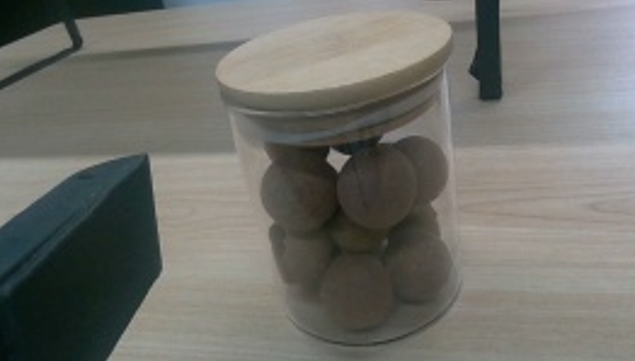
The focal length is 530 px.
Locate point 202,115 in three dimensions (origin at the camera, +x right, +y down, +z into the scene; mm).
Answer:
(-81, -47, 375)

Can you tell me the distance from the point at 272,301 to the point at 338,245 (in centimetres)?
5.2

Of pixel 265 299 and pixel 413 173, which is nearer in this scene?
pixel 413 173

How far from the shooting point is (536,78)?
1.086 ft

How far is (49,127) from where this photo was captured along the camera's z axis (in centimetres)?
40.4

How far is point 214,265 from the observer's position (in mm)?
225

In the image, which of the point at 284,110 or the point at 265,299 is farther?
the point at 265,299

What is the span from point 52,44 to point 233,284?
59.1cm

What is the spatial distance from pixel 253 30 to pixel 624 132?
0.41m

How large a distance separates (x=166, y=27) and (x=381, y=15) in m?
0.54

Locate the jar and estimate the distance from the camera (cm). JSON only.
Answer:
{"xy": [352, 211], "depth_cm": 15.3}

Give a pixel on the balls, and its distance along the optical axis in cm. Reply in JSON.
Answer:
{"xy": [376, 185], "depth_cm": 14.9}

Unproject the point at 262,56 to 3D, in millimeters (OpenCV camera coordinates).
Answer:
(-17, -39, 163)

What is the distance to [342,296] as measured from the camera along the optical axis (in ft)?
0.55

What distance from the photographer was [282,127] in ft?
0.47

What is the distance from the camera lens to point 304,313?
0.18 meters

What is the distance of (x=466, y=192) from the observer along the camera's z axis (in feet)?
0.77

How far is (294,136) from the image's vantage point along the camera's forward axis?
0.14 m
